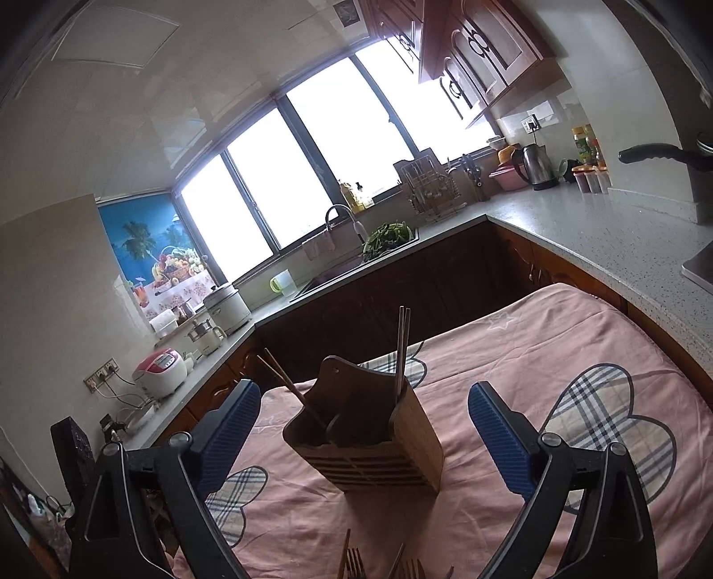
Point column 438, row 361 has a depth from the camera of 49 cm.
Point column 211, row 181 is at a depth of 201 cm.
Of point column 222, row 352 and point column 389, row 207, the one nearer the lens is point column 222, row 352.
Point column 337, row 248 is at a depth of 186 cm.
The distance between the camera and point column 286, row 95 comes out to 163 cm.
In camera coordinates, point column 398, row 112 has a depth of 161 cm.
